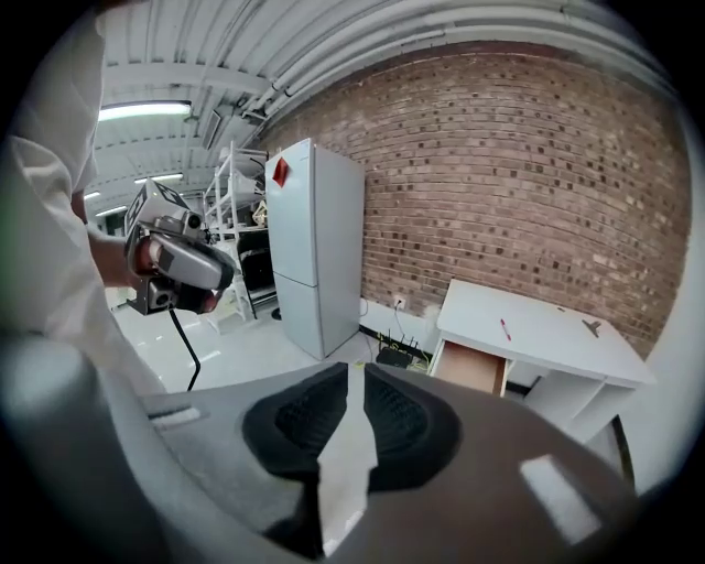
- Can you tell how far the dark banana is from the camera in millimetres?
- no dark banana visible
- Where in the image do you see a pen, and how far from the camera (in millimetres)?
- x=505, y=327, 535 mm
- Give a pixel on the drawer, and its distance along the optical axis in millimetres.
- x=473, y=366, 618 mm
